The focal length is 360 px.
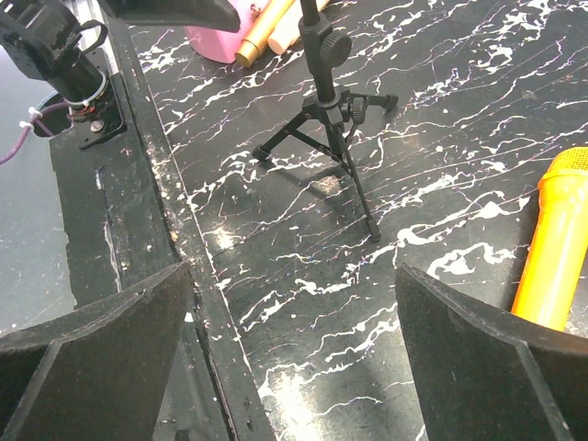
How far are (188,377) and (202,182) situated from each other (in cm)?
20.5

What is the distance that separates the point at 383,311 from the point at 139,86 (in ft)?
1.50

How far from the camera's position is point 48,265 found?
0.41 meters

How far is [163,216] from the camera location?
40.8 centimetres

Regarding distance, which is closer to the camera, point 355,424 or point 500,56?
point 355,424

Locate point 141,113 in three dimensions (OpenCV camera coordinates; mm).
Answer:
(-209, -152, 490)

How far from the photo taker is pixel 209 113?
45.5cm

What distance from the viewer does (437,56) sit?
1.351 ft

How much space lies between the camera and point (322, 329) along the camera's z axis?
31.1cm

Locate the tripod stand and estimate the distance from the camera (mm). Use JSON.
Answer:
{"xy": [328, 106], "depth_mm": 282}

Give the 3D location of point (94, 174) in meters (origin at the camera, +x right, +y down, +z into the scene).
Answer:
(-0.256, -0.064, 0.457)

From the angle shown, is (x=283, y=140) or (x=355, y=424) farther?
(x=283, y=140)

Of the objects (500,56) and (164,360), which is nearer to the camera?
(164,360)

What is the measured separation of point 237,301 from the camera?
0.34 metres

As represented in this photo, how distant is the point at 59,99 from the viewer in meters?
0.54

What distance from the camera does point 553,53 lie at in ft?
1.24

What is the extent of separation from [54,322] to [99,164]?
435mm

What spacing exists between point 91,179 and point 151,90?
0.494 feet
